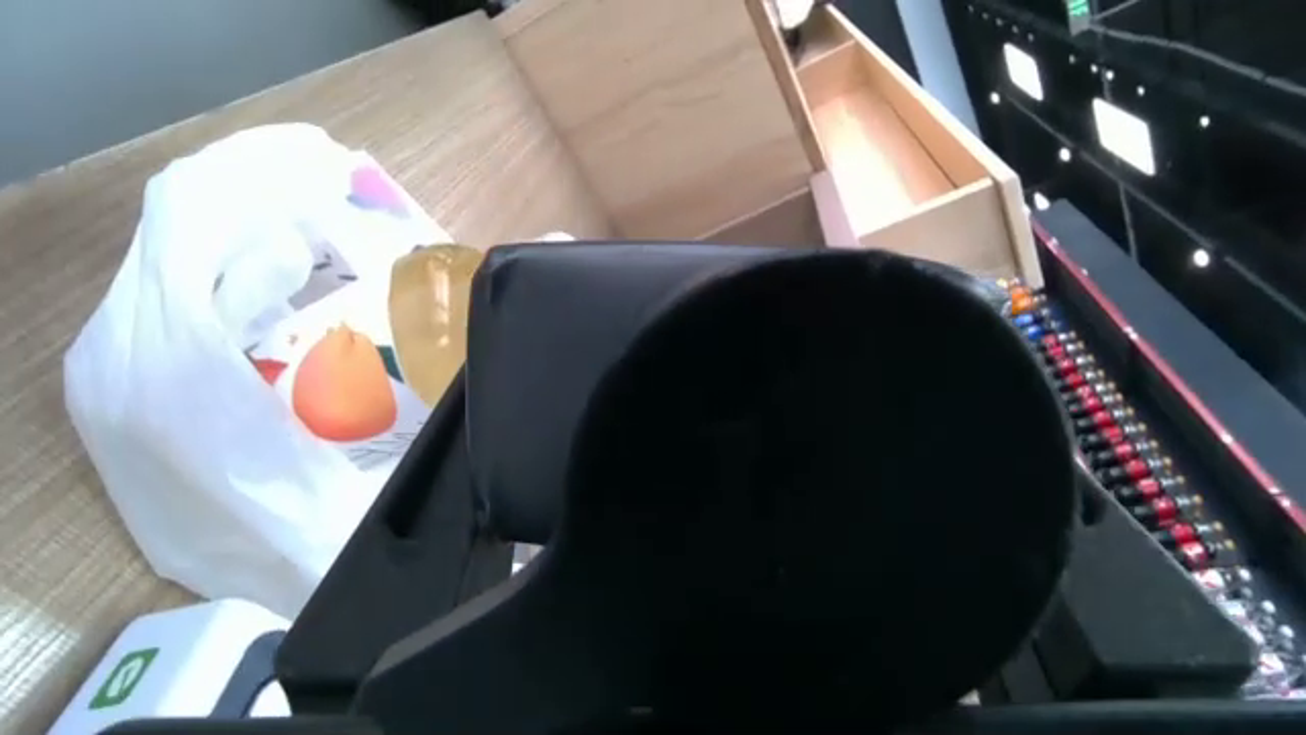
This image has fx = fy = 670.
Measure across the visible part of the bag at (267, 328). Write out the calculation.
True span: about 18.6 cm
Edges: (153, 567), (353, 151)
Span in pixels = sqrt((353 - 153)^2 + (567 - 151)^2) = 462 px
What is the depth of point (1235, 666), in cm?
6.9
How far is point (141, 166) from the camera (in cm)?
29.9
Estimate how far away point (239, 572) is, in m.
0.23
